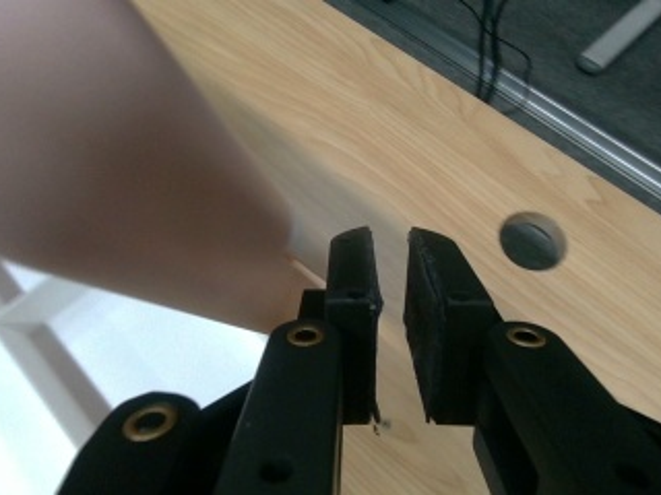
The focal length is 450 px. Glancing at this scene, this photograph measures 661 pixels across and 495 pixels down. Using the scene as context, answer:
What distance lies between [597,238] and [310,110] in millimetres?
253

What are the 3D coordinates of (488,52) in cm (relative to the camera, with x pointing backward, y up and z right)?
(-121.9, 53.8, 43.6)

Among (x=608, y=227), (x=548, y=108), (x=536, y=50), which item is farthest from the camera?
(x=536, y=50)

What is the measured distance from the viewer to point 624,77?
3.881 feet

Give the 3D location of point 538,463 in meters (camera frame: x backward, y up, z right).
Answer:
(-0.053, -0.026, 0.025)

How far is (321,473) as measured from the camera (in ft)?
0.157

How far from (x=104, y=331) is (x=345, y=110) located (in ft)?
0.895

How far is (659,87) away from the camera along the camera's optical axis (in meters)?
1.161

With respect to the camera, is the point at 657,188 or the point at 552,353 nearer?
the point at 552,353

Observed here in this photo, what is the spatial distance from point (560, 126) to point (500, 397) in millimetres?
1234

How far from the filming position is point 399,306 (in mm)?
311

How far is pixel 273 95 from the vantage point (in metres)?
0.404

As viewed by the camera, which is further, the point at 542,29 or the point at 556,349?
the point at 542,29

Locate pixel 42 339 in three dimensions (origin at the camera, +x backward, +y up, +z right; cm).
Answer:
(-19.7, -4.0, -12.5)

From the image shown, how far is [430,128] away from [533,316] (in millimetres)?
175

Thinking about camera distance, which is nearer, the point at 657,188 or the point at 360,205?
the point at 360,205

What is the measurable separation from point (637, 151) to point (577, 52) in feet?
1.153

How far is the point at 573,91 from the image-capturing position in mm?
1166

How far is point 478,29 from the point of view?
50.08 inches

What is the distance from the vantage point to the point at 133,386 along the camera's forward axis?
7.52 inches

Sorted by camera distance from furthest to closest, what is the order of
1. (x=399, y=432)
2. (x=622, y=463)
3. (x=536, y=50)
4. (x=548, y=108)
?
(x=536, y=50) > (x=548, y=108) > (x=399, y=432) > (x=622, y=463)

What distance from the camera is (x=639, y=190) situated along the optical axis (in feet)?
3.387

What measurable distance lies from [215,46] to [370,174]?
0.210 m
